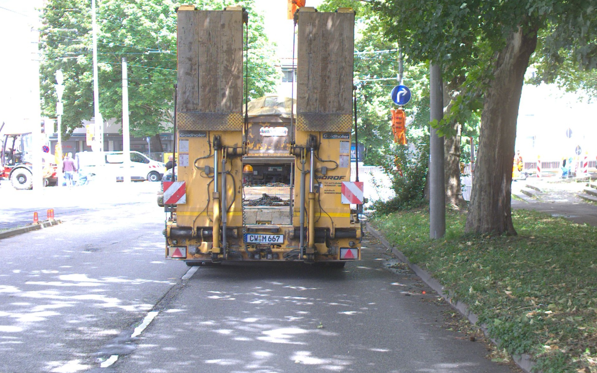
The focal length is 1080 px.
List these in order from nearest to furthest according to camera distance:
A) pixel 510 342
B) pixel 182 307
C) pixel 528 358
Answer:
pixel 528 358
pixel 510 342
pixel 182 307

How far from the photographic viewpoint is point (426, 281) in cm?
1408

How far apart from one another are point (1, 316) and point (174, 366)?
10.3 ft

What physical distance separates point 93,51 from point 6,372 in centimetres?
5948

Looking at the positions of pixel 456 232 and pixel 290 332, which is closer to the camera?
pixel 290 332

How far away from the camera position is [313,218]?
1330cm

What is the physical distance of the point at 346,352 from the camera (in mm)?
8910

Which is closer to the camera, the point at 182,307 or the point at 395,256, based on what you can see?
the point at 182,307

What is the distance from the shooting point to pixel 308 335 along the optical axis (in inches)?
380

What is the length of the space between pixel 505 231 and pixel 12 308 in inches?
307

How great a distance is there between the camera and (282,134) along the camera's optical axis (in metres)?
24.5

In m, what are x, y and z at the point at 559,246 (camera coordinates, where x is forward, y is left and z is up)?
(15.38, -3.72, -0.85)

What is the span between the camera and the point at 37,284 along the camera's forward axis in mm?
13340

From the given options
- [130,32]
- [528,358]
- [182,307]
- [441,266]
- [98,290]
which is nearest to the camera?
[528,358]

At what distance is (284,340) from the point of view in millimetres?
9371

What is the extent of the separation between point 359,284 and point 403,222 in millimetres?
9277

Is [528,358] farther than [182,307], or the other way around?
[182,307]

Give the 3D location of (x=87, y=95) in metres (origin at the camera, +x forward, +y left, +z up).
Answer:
(65.86, 12.92, 5.50)

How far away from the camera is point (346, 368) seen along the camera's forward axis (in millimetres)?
8190

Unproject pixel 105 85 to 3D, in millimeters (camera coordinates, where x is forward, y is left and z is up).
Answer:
(61895, 11120, 5759)

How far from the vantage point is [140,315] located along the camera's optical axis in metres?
10.8

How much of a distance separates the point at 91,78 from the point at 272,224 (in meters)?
52.5

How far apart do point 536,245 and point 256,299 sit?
5.03 metres
